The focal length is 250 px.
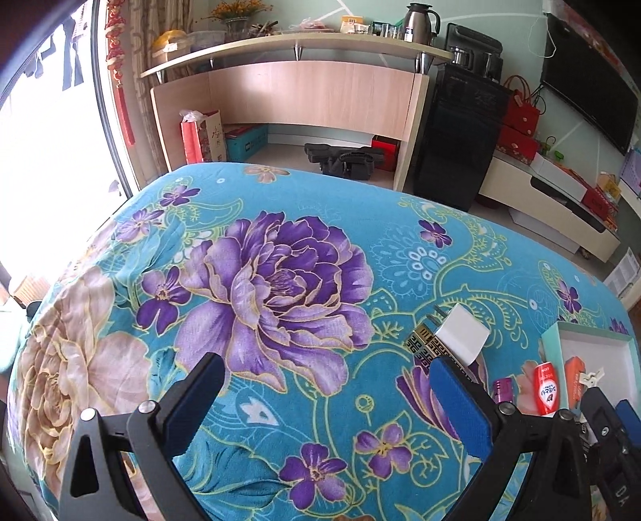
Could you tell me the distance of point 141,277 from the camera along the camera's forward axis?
0.668 ft

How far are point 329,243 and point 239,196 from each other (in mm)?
154

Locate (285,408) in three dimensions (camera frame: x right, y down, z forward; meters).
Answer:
(-0.028, 0.089, 0.157)

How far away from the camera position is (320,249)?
0.254m

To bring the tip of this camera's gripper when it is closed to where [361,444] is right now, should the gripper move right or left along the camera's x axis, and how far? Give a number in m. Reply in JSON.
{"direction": "right", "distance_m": 0.026}

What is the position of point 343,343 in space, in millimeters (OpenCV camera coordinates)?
(15, 48, 192)

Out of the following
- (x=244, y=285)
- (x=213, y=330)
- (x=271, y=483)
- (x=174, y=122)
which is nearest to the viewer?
(x=271, y=483)

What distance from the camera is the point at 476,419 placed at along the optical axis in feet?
0.205

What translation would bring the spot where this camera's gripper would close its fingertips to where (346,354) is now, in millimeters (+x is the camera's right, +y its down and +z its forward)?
(17, 22, 56)

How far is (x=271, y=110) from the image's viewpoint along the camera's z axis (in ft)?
3.730

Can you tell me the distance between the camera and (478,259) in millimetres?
255

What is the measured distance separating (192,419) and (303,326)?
0.135 meters

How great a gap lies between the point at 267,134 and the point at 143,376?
5.530 ft

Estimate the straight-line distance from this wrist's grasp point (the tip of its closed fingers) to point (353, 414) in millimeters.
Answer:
68

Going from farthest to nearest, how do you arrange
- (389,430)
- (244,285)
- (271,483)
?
(244,285)
(389,430)
(271,483)

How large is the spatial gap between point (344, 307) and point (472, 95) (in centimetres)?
110.6

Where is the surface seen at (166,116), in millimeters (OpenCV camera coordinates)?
(-822, -862, 856)

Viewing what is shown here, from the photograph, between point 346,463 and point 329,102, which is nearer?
point 346,463

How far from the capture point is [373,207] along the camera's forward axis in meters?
0.300

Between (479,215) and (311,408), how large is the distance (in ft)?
4.390

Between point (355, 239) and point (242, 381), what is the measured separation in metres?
0.183

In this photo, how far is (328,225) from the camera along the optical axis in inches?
10.94

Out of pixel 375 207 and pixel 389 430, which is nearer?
pixel 389 430

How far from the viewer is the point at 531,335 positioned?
20.0 cm

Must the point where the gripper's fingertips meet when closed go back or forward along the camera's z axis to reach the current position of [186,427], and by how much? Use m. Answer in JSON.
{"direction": "back", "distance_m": 0.064}

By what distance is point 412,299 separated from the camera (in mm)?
221

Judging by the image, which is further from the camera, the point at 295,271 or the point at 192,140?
the point at 192,140
